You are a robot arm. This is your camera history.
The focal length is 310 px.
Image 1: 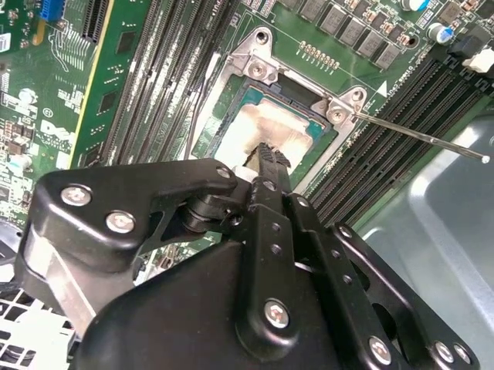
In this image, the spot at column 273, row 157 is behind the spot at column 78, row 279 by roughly 9.3cm.
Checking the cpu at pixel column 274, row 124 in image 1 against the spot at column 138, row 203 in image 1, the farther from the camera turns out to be the cpu at pixel column 274, row 124 in image 1.
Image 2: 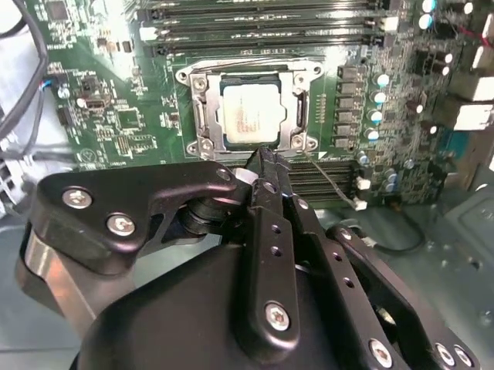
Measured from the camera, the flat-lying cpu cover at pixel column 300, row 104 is 22.0cm away.
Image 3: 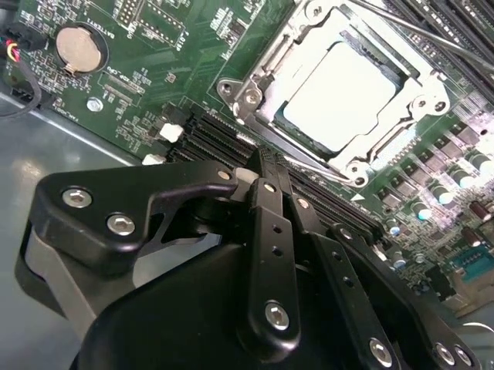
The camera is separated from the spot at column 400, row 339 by 8.5cm.
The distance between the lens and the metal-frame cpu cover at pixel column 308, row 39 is 13.4cm.
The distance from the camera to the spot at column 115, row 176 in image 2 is 8.2cm.
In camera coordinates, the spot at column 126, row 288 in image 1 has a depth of 6.6cm.
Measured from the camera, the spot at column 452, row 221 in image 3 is 19.6cm away.
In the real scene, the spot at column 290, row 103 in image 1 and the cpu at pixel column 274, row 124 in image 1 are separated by 1.3cm, point to point.
